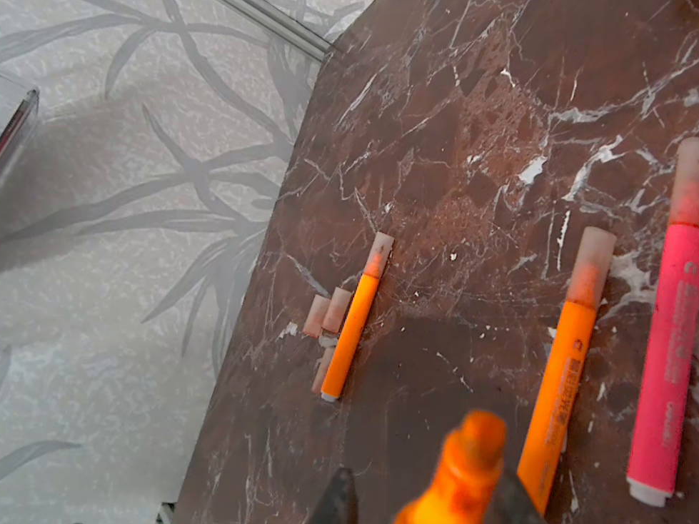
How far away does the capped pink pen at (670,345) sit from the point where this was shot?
Approximately 0.169 m

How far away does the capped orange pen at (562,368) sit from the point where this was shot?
Approximately 0.211 m

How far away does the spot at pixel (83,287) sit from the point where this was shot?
Approximately 0.729 m

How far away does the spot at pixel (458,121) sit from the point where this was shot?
Approximately 0.379 m

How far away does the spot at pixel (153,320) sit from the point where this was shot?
Approximately 0.765 m

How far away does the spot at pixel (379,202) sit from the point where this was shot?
Approximately 0.459 m

